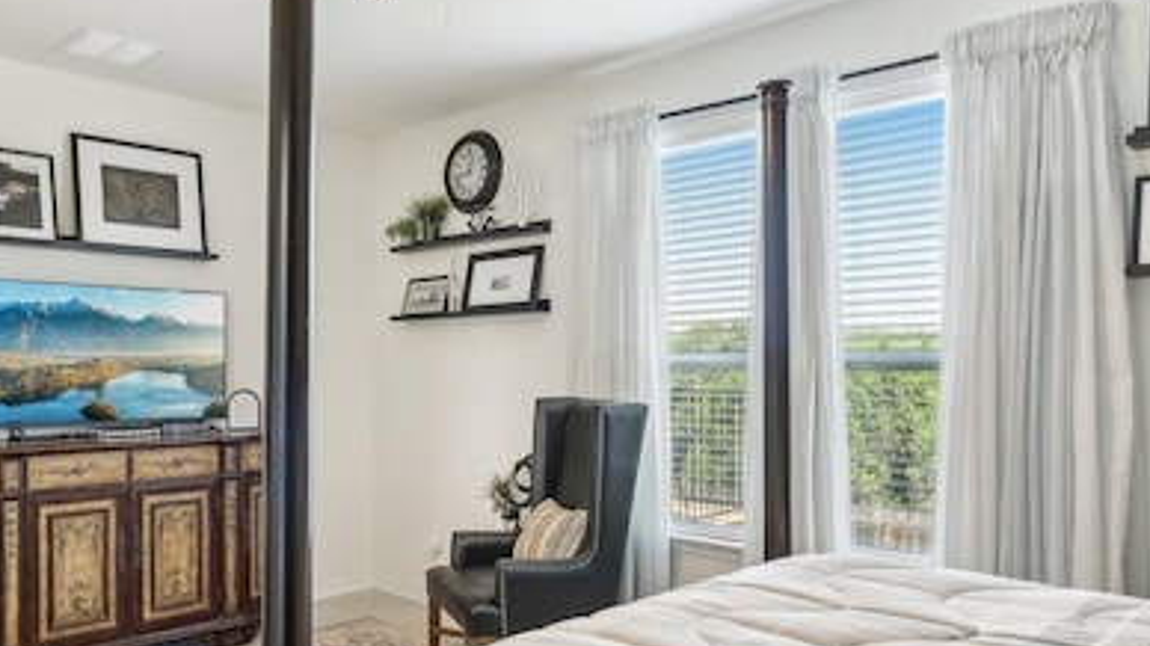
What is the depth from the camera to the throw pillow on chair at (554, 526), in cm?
352.3
